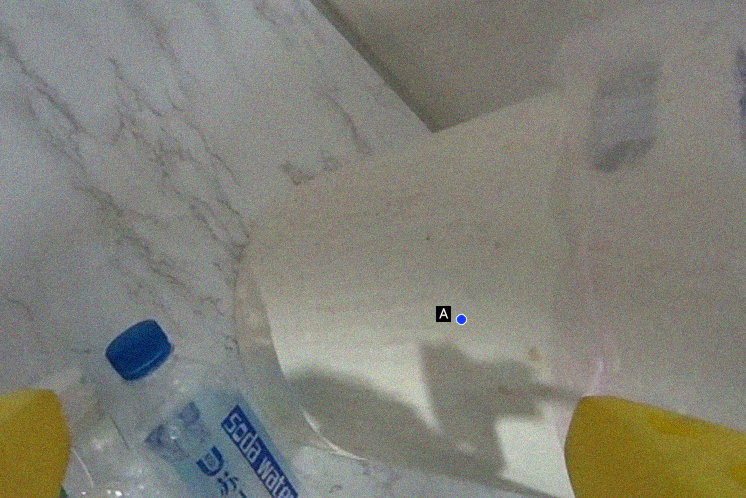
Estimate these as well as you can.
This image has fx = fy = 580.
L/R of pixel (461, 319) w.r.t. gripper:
right
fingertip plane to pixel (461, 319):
0.155 metres
